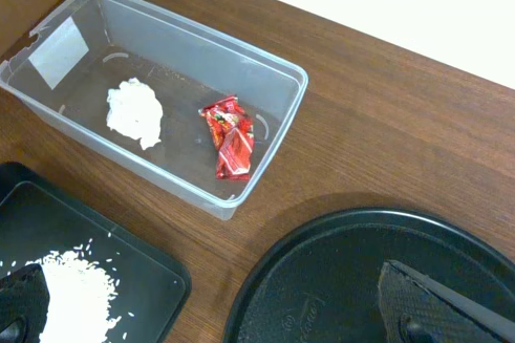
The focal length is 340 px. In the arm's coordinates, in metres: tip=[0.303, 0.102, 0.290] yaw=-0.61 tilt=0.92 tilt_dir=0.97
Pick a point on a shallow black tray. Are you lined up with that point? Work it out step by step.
Shallow black tray: at (18, 218)
Going straight down, the gripper lands at: (215, 315)
Error right in the picture ≈ -0.235 m
Error up in the picture ≈ 0.102 m
Picture right, in the arm's axes = (cos(yaw), sin(yaw)) = (cos(-0.61), sin(-0.61)) = (0.820, -0.573)
Picture up, in the arm's axes = (-sin(yaw), cos(yaw)) = (0.573, 0.820)
Move = error right * picture right + error up * picture up = -0.235 * (0.820, -0.573) + 0.102 * (0.573, 0.820) = (-0.134, 0.218) m
New position = tip + move = (0.303, 0.102) + (-0.134, 0.218) = (0.169, 0.320) m
Distance to move = sqrt((-0.134)^2 + 0.218^2) = 0.256 m
Lined up (within 0.02 m)? 0.256 >= 0.02, so no
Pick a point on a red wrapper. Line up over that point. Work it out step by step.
Red wrapper: at (228, 119)
Going straight down, the gripper lands at: (215, 315)
Error right in the picture ≈ 0.013 m
Error up in the picture ≈ 0.224 m
Picture right, in the arm's axes = (cos(yaw), sin(yaw)) = (cos(-0.61), sin(-0.61)) = (0.820, -0.573)
Picture up, in the arm's axes = (-sin(yaw), cos(yaw)) = (0.573, 0.820)
Move = error right * picture right + error up * picture up = 0.013 * (0.820, -0.573) + 0.224 * (0.573, 0.820) = (0.139, 0.176) m
New position = tip + move = (0.303, 0.102) + (0.139, 0.176) = (0.442, 0.278) m
Distance to move = sqrt(0.139^2 + 0.176^2) = 0.224 m
Lined up before moving (within 0.02 m)? 0.224 >= 0.02, so no
